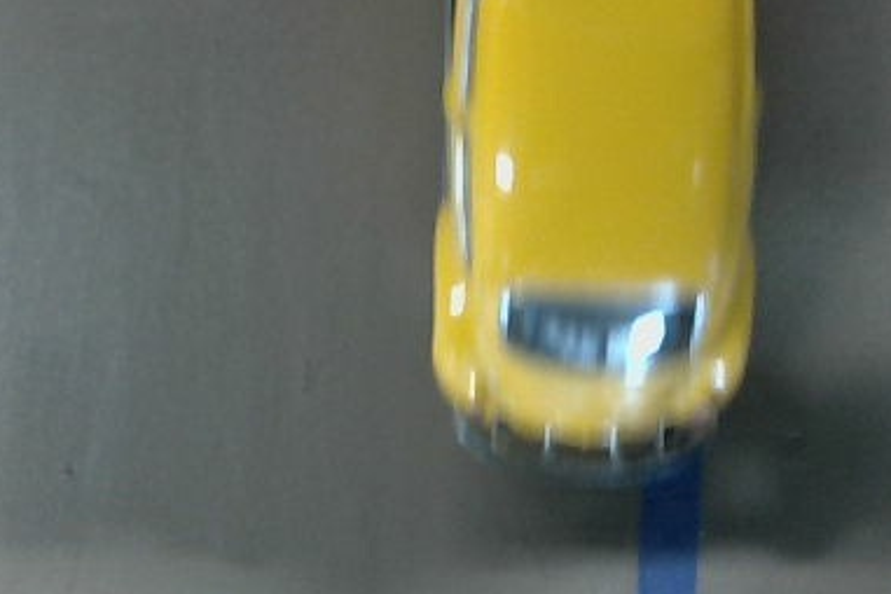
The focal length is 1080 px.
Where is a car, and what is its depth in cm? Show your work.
Location: (602, 127)
Edges: (446, 75), (757, 81)
Size in the image = √((757 - 446)² + (81 - 75)²) = 311 px
Real size ≈ 4.4 cm
Depth = focal length × real size / size in the image = 1080 × 4.4 / 311 = 15.3 cm
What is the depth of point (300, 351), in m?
0.18
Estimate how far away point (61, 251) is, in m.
0.18
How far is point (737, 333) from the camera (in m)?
0.15
